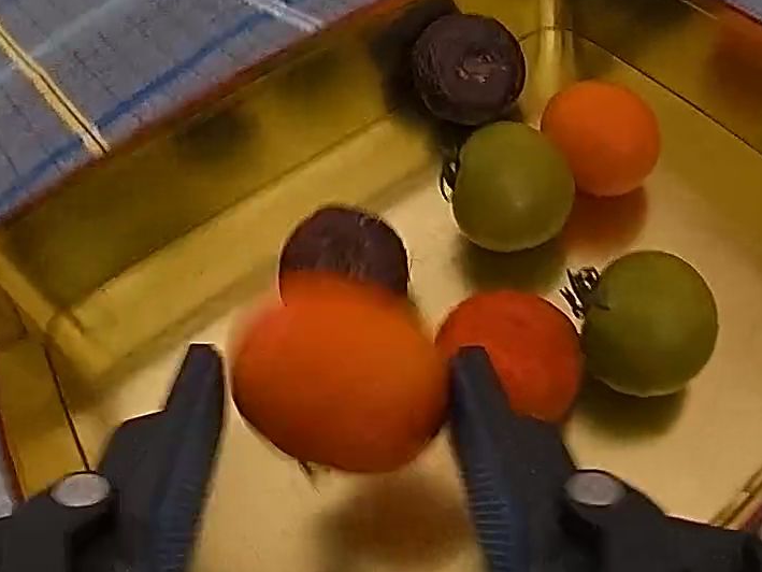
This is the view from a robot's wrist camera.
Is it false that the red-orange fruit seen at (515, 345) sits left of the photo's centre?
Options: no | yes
yes

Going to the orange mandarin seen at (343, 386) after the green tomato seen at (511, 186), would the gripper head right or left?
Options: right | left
left

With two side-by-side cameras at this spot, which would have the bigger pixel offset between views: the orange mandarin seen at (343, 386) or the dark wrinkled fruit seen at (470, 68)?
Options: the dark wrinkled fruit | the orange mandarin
the orange mandarin

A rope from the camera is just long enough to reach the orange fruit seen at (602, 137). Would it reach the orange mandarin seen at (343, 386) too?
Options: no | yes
yes

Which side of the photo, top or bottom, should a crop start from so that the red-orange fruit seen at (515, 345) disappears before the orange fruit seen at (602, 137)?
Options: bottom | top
bottom

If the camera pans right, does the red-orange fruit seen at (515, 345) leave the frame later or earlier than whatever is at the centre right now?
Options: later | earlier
later

